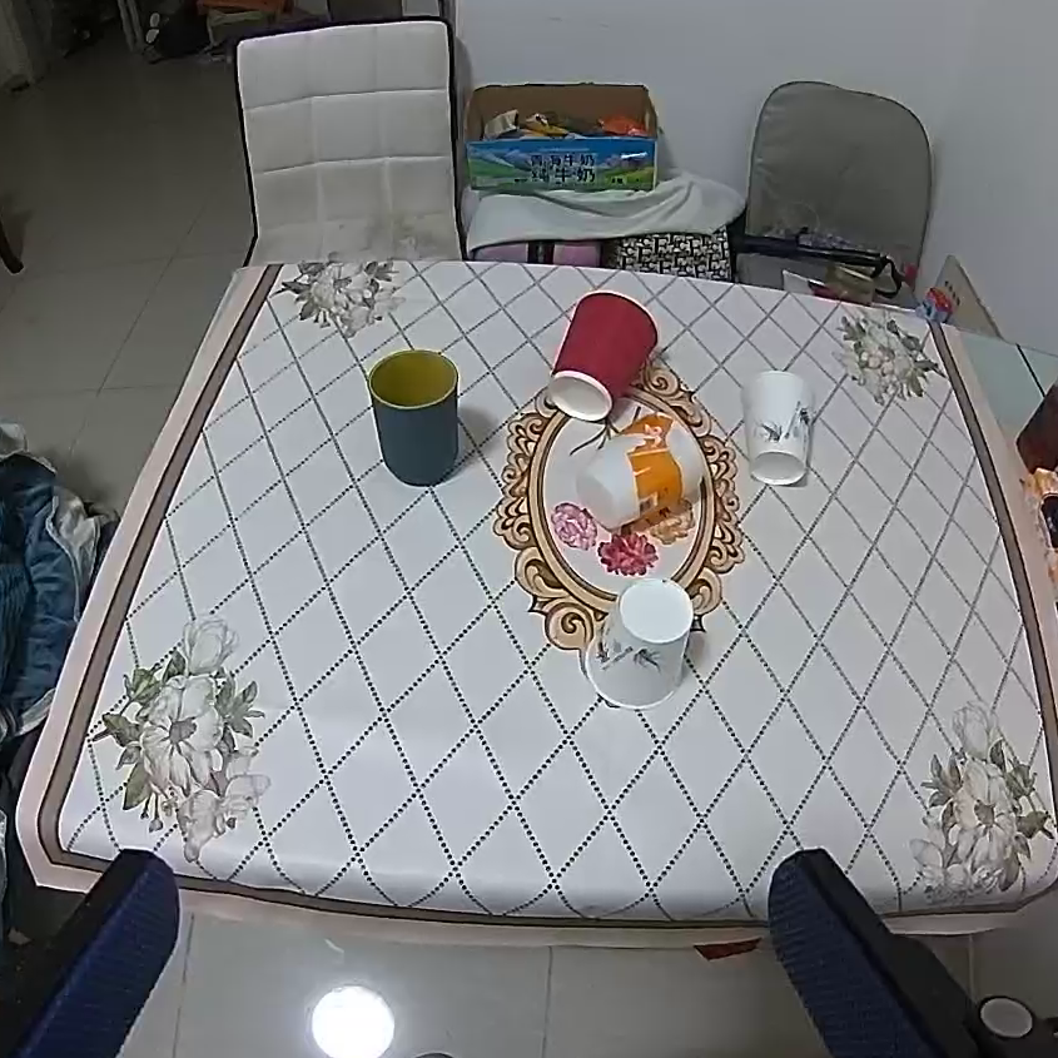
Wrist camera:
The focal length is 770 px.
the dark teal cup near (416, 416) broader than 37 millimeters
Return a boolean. true
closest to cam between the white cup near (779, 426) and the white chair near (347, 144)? the white cup
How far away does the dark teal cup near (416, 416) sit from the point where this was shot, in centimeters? 58.6 centimeters
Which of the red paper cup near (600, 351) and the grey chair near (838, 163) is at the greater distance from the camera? the grey chair
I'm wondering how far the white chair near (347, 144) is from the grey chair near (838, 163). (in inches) 38.0 inches
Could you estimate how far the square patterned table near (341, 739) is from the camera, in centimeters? 56.0 centimeters
